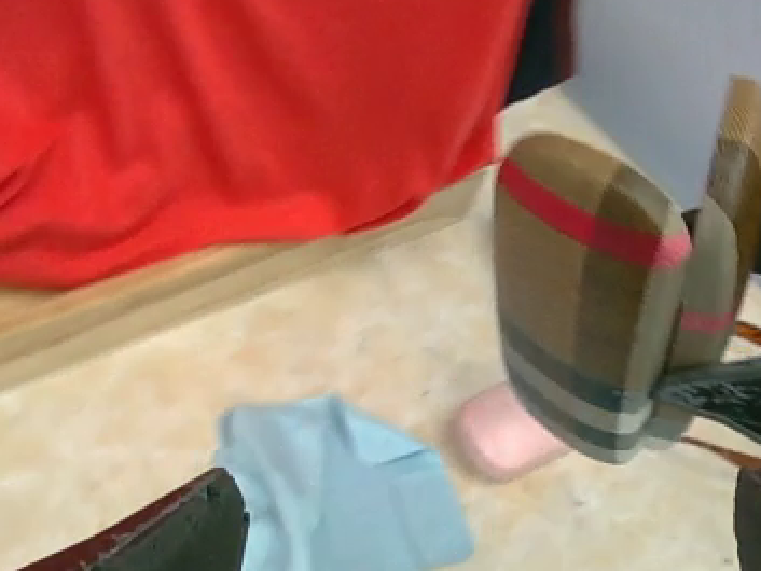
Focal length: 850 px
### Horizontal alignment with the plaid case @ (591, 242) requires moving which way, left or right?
right

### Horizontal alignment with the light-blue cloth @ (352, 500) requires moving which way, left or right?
left

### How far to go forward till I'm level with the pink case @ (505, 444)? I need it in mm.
approximately 250 millimeters

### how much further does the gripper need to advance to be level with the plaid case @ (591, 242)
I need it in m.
approximately 0.092 meters

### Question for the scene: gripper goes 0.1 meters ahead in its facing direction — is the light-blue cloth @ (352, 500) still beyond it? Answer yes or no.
yes

